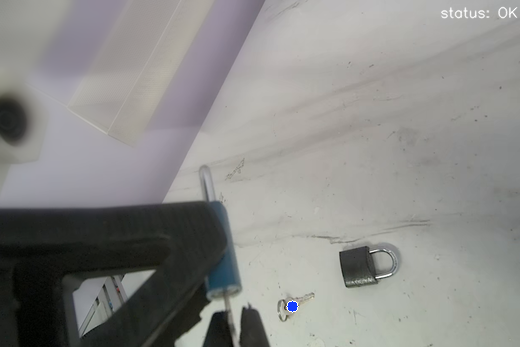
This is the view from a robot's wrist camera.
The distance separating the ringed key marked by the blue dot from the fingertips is 0.244 metres.
